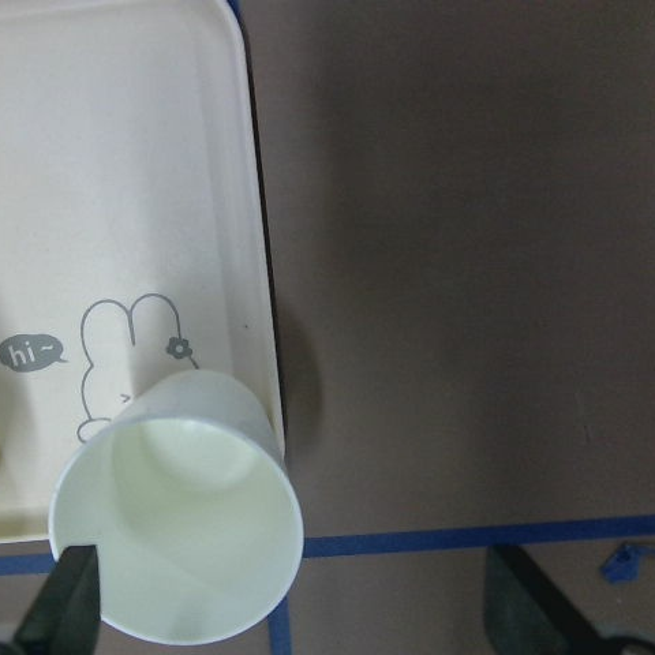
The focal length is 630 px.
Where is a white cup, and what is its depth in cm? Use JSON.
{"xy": [180, 491], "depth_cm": 27.7}
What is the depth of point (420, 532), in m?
0.28
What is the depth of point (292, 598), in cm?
29.2
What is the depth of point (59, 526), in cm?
19.6
